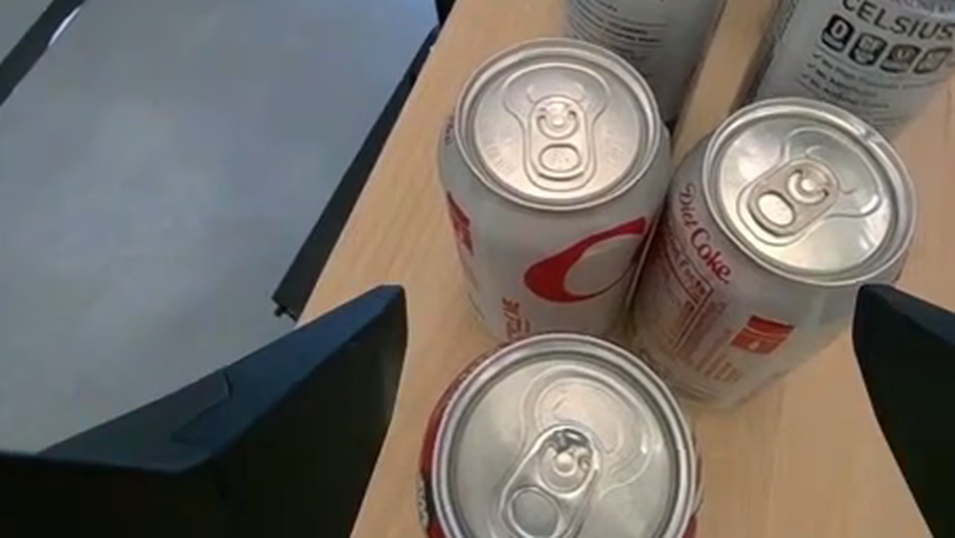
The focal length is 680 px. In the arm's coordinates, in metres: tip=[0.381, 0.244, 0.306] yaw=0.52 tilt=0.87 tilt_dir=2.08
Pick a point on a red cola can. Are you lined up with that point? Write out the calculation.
Red cola can: at (557, 463)
Going straight down, the gripper lands at: (604, 382)
Gap right in the picture: about -0.010 m
Gap up in the picture: about -0.016 m
Picture right, in the arm's axes = (cos(yaw), sin(yaw)) = (cos(0.52), sin(0.52)) = (0.868, 0.497)
Picture up, in the arm's axes = (-sin(yaw), cos(yaw)) = (-0.497, 0.868)
Move = gap right * picture right + gap up * picture up = -0.010 * (0.868, 0.497) + (-0.016) * (-0.497, 0.868) = (-0.001, -0.019) m
Target = tip + move = (0.381, 0.244) + (-0.001, -0.019) = (0.380, 0.225) m
Length of the move = sqrt((-0.001)^2 + (-0.019)^2) = 0.019 m
Lined up (within 0.02 m)? 0.019 < 0.02, so yes
